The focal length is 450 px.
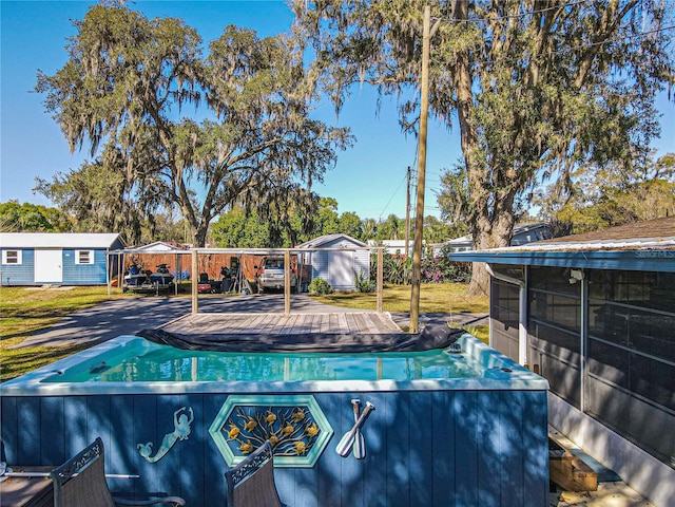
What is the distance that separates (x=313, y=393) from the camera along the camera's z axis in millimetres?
3197

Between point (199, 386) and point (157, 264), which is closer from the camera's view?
point (199, 386)

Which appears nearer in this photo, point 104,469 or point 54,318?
point 104,469

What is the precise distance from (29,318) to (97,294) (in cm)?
668

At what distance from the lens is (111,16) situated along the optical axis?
16344 mm

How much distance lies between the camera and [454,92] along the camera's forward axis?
54.4ft

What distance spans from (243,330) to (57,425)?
5.79 metres

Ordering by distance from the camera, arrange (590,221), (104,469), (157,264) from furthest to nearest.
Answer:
(157,264) > (590,221) > (104,469)

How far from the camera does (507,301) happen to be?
768 cm

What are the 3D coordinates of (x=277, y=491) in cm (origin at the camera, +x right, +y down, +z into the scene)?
(-41, 165, 310)

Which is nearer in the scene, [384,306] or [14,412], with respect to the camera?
[14,412]

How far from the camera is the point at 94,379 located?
471cm

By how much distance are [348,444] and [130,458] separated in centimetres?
155

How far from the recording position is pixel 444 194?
16.3 metres

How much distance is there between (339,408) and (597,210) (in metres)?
21.2

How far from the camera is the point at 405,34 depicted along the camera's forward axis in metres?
13.4

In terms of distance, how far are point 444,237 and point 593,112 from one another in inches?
850

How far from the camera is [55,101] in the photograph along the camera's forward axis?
18016 millimetres

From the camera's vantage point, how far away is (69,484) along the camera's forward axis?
2.39m

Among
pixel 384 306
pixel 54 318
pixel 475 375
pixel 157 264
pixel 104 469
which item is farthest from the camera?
pixel 157 264

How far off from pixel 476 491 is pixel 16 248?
26060 millimetres

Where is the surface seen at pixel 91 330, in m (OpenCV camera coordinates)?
(-6.08, 1.89, 11.04)

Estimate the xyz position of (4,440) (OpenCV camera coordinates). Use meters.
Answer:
(-2.38, 1.34, 3.20)
